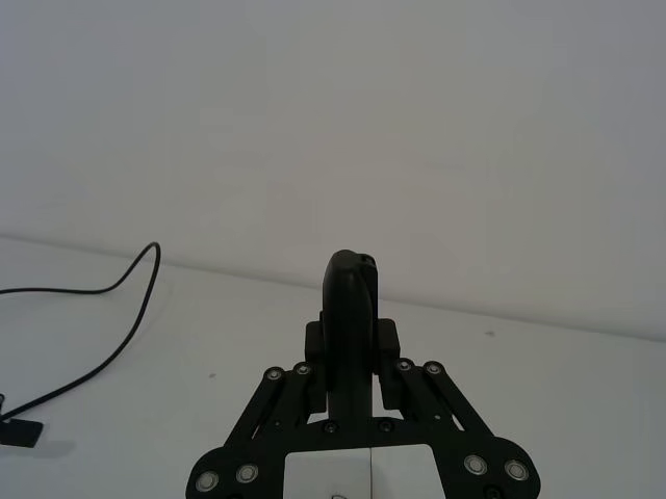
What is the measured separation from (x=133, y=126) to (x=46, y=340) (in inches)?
10.54

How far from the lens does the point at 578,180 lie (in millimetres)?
397

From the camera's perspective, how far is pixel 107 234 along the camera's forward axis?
0.558 m

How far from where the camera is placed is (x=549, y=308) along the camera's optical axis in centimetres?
44.8

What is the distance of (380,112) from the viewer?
41.7cm

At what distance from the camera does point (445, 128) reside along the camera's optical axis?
0.407 meters

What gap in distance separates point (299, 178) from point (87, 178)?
0.958 ft

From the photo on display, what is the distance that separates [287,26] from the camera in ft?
1.331

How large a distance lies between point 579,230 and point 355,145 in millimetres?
246

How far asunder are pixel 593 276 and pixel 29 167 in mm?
707

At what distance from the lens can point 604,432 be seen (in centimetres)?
29.2

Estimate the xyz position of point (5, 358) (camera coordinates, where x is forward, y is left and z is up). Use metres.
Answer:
(0.329, 0.268, -0.088)

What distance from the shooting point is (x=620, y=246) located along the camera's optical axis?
411mm

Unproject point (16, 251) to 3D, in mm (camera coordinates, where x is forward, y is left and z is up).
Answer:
(495, 390, -2)

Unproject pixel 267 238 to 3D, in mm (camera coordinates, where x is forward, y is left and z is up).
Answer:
(495, 81, 13)

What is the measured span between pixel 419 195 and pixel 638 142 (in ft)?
0.668

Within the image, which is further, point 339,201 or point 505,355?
point 339,201

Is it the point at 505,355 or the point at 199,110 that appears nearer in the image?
the point at 505,355

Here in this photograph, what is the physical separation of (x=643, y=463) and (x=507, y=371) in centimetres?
10.1

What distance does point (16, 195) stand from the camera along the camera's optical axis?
569 mm
